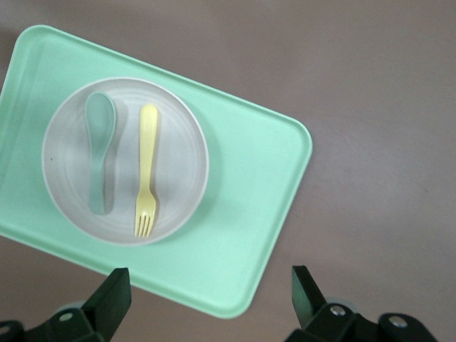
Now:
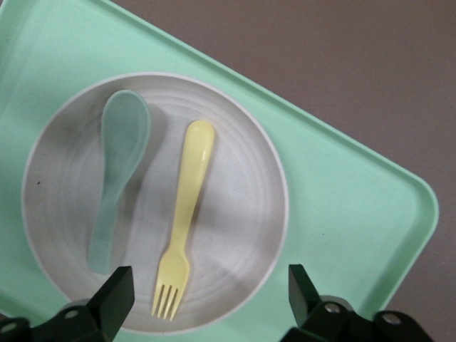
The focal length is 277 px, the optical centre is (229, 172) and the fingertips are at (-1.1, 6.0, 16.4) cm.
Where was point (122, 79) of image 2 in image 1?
[93, 85]
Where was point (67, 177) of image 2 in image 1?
[68, 153]
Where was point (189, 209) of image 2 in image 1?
[149, 163]
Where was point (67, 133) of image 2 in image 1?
[64, 125]
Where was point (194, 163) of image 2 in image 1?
[147, 133]
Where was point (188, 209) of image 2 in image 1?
[148, 163]
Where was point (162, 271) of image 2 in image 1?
[138, 207]
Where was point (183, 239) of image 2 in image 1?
[148, 184]
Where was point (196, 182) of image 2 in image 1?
[150, 145]
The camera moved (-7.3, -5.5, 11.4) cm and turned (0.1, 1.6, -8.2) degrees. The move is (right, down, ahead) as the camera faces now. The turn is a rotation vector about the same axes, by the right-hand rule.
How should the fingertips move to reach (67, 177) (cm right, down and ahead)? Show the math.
Same point in image 1: (68, 153)
Lens distortion: small
Without the rotation = (68, 153) rotated by (-0.1, -1.6, 8.2) degrees = (62, 129)
Shift in y = 129 - 177 = -48 px
Pixels from centre = 129 - 172 = -43 px
Depth = (focal length · move down - pixels from centre · move ahead) / shift = (277 · (-5.5) - (-43) · 11.4) / (-48) = (-1523.5 - (-490.2)) / (-48) = -1033.3 / (-48) = 21.5 cm
Right of the camera ≈ -12.8 cm
Down from the camera ≈ 0.4 cm
Offset = (right, down, depth) - fingertips = (-12.8, 0.4, 21.5) - (-1.1, 6.0, 16.4) = (-11.7, -5.6, 5.1) cm
Between the fingers? no
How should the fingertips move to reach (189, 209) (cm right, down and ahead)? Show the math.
Same point in image 1: (149, 163)
Lens distortion: small
Without the rotation = (149, 163) rotated by (-0.1, -1.6, 8.2) degrees = (143, 151)
Shift in y = 151 - 209 = -58 px
Pixels from centre = 151 - 172 = -21 px
Depth = (focal length · move down - pixels from centre · move ahead) / shift = (277 · (-5.5) - (-21) · 11.4) / (-58) = (-1523.5 - (-239.4)) / (-58) = -1284.1 / (-58) = 22.1 cm
Right of the camera = (x - centre x) · depth / focal length = (189 - 229) · 22.1 / 277 = -3.2 cm
Down from the camera = (y - centre y) · depth / focal length = (209 - 172) · 22.1 / 277 = 3.0 cm
Offset = (right, down, depth) - fingertips = (-3.2, 3.0, 22.1) - (-1.1, 6.0, 16.4) = (-2.1, -3.0, 5.7) cm
Between the fingers? no
